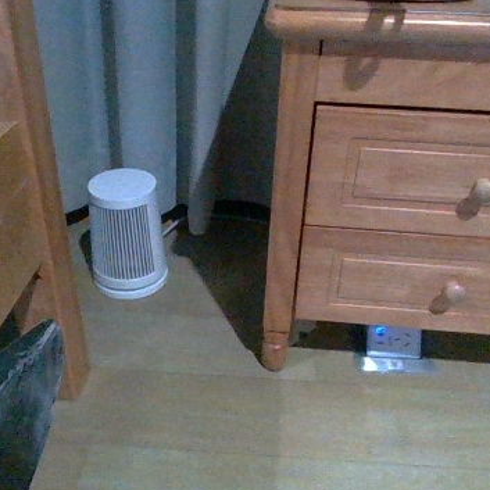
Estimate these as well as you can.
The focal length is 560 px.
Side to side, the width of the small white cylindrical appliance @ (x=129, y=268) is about 11 centimeters.
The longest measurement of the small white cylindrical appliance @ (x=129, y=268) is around 21 centimeters.
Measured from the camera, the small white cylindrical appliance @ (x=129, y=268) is 91 centimeters away.
